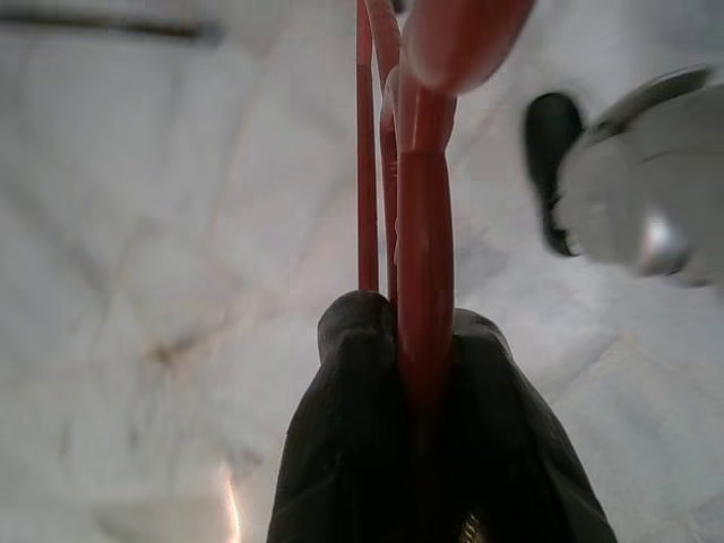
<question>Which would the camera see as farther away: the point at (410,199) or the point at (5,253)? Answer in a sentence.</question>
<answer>For the point at (410,199) versus the point at (5,253), the deeper object is the point at (5,253).</answer>
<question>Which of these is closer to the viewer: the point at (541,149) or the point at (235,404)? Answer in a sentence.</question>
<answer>Looking at the point at (541,149) and the point at (235,404), the camera sits closer to the point at (541,149).</answer>
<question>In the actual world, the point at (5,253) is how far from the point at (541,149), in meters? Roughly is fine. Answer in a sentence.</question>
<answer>The segment joining the point at (5,253) and the point at (541,149) has a length of 0.94 m.</answer>
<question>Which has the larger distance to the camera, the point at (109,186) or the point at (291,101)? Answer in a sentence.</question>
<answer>When the point at (109,186) and the point at (291,101) are compared by camera distance, the farther is the point at (109,186).</answer>
